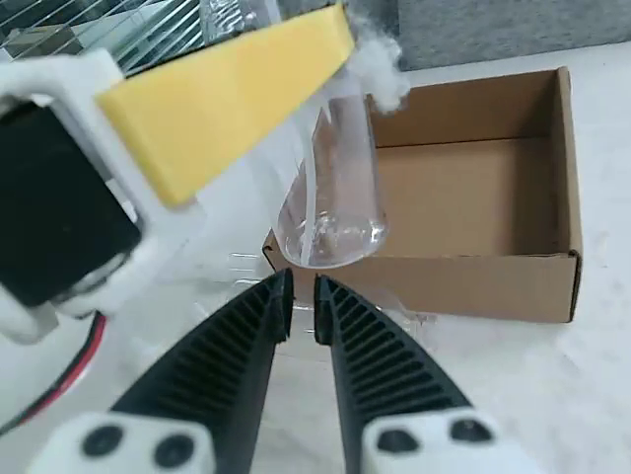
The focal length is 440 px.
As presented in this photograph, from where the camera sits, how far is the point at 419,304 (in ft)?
0.770

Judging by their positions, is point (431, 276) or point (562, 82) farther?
point (562, 82)

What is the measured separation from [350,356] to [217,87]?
64 mm

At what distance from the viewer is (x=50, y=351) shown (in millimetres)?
315

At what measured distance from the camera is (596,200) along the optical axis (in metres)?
0.267

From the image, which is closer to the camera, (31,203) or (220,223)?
(31,203)

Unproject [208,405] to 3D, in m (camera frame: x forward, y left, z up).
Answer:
(0.087, 0.023, -0.033)

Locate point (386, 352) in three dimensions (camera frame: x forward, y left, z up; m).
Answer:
(0.103, -0.014, -0.027)

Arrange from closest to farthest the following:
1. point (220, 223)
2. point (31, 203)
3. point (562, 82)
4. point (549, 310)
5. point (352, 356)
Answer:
point (31, 203)
point (352, 356)
point (549, 310)
point (562, 82)
point (220, 223)

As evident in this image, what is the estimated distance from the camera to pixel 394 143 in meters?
0.372

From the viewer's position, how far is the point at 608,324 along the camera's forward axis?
0.207 metres

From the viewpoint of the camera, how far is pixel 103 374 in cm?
28.4

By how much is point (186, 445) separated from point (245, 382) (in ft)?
0.077

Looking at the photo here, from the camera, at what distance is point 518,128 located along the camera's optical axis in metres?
0.333

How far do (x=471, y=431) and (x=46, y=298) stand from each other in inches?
2.95

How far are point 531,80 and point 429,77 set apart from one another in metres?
0.154

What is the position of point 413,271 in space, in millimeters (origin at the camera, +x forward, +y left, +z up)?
(221, -44, -17)

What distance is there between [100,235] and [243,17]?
0.071m

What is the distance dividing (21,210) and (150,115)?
0.025 metres

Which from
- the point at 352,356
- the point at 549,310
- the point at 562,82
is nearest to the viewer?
the point at 352,356

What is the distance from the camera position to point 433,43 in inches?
16.87

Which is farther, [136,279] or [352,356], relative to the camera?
[352,356]

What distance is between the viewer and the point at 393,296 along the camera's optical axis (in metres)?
0.239
